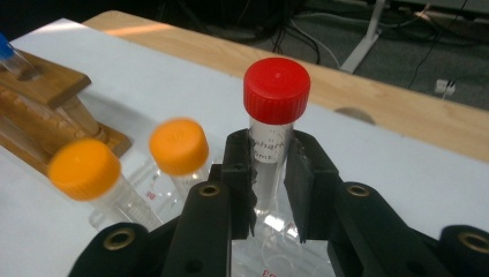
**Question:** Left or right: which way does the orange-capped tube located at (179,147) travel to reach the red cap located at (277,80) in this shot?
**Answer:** right

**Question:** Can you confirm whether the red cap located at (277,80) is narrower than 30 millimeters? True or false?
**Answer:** true

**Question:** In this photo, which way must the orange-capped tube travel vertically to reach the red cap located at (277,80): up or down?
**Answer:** up

